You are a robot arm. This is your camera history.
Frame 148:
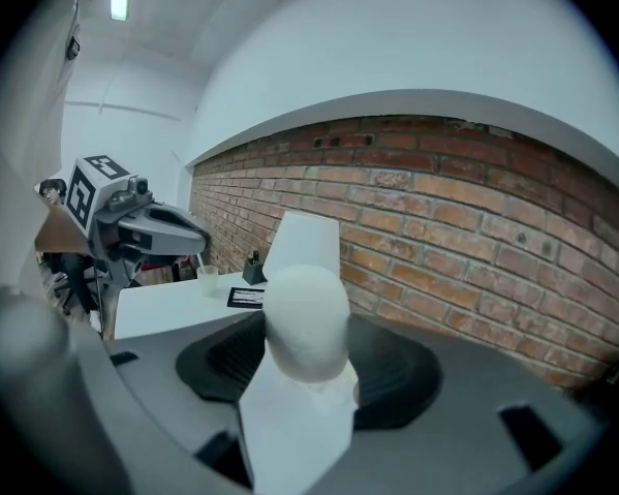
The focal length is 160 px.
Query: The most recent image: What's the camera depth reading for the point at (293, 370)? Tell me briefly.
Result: Close to 9.5 cm.
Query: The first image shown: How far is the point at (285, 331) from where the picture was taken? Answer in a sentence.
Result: That's 8.6 cm.
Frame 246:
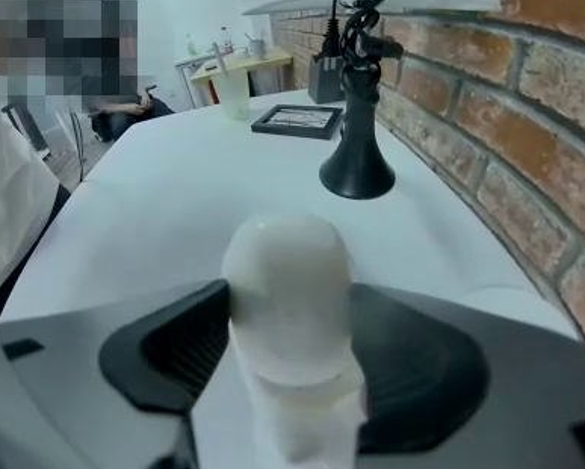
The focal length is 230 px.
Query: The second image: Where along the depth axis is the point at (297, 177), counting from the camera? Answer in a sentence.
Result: It's roughly 29.4 cm from the lens.
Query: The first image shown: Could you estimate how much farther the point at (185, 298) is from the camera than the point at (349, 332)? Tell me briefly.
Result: Close to 37.3 cm.
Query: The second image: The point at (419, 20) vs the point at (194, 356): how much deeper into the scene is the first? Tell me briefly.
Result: by 10.7 cm
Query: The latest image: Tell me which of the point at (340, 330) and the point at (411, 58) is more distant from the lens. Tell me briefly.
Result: The point at (411, 58), I'd say.
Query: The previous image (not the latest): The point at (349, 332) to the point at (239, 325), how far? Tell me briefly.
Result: About 6.5 cm, straight-line.
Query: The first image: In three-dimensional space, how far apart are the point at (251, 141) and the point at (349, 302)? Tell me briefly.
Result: Straight line: 97.7 cm.
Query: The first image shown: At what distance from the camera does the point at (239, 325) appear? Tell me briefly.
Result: Around 7.5 cm.
